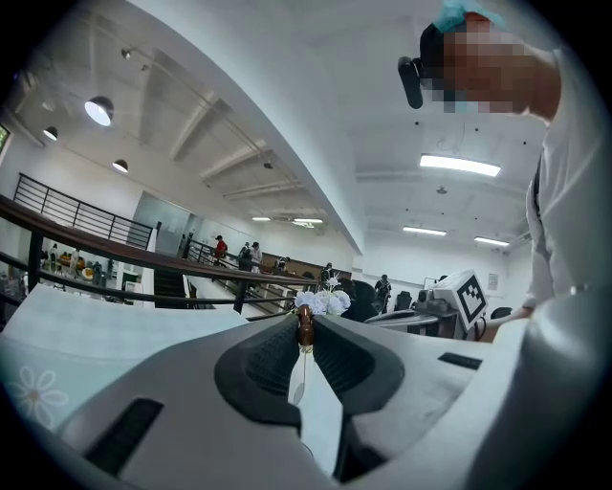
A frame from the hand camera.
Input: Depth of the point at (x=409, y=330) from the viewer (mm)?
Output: Depth: 151 millimeters.
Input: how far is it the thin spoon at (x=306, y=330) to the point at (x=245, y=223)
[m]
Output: Somewhere around 6.61 meters.
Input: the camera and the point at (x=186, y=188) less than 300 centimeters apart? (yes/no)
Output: No
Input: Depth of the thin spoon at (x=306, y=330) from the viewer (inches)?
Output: It's about 4 inches away.
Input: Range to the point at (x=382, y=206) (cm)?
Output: Its depth is about 398 centimeters.
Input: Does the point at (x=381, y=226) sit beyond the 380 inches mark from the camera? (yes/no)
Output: No
